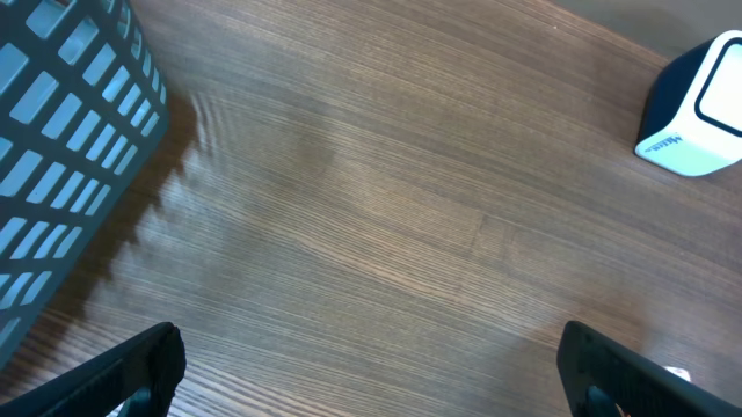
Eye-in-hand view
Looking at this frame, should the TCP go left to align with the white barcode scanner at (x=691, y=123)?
no
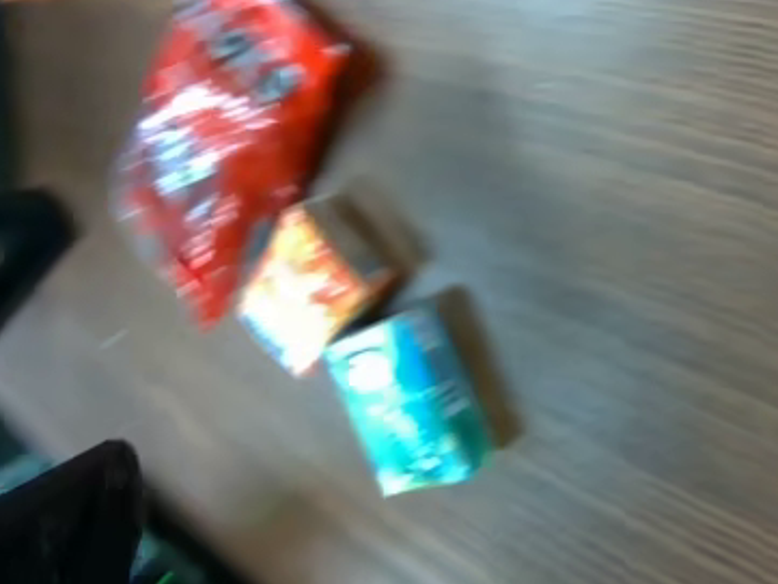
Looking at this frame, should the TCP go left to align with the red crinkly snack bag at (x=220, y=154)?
yes
